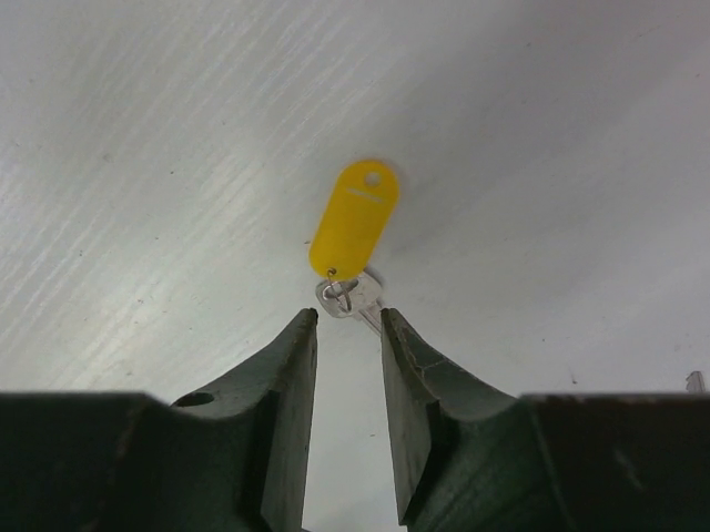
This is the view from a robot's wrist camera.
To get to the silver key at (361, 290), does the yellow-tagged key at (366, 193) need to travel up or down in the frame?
down

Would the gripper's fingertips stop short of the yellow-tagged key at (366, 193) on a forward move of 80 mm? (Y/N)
N

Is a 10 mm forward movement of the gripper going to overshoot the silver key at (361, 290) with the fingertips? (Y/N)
N

